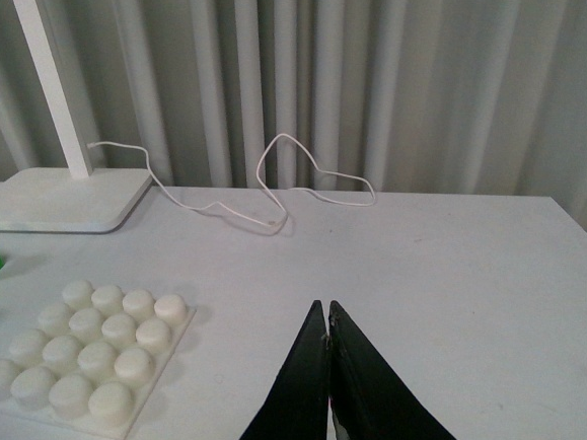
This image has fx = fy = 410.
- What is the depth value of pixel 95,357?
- 303 millimeters.
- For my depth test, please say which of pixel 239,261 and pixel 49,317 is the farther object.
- Pixel 239,261.
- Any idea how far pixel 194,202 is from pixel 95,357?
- 289 millimeters.
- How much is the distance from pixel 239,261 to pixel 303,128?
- 232 millimeters.
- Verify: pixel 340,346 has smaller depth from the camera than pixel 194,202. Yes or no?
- Yes.
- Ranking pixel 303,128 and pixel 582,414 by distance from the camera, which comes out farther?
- Pixel 303,128.
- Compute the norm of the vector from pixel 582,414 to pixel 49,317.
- 421 millimeters.
